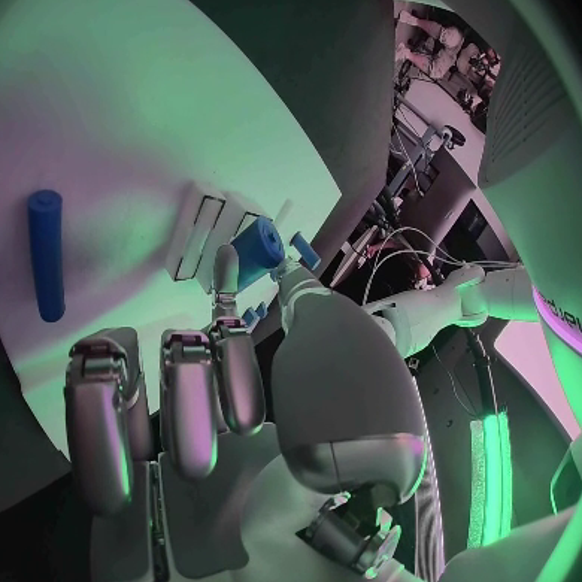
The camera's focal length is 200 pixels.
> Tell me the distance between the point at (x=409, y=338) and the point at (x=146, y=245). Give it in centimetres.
Around 43.6 cm.
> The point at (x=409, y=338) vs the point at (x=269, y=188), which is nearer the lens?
The point at (x=269, y=188).
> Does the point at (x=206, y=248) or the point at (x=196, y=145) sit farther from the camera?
The point at (x=206, y=248).
